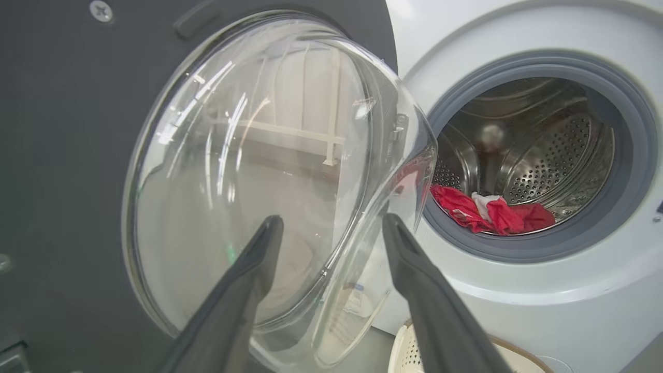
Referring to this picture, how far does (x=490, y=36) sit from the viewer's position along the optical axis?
301 millimetres

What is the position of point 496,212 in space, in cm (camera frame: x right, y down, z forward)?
(31.7, 2.1, 48.2)

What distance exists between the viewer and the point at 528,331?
471 mm

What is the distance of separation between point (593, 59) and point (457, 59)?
15.6 cm

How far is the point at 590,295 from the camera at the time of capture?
0.41 metres

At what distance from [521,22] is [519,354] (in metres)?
0.56

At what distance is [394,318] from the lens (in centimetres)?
56.9

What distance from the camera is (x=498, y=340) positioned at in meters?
0.49

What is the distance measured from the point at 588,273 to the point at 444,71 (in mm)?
406

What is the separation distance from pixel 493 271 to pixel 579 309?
5.68 inches

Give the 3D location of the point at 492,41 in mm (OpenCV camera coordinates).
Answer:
(199, -197, 303)

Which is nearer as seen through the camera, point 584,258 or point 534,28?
point 534,28

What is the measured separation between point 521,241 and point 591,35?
32.1 cm

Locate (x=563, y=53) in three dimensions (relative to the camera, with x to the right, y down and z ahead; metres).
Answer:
(0.279, -0.179, 0.289)

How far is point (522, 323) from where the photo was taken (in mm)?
471

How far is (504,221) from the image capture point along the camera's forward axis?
479 millimetres

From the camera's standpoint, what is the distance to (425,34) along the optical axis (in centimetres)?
31.6

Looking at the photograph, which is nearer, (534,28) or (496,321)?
(534,28)

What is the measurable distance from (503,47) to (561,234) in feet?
1.04

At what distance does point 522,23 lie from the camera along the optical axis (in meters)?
0.28
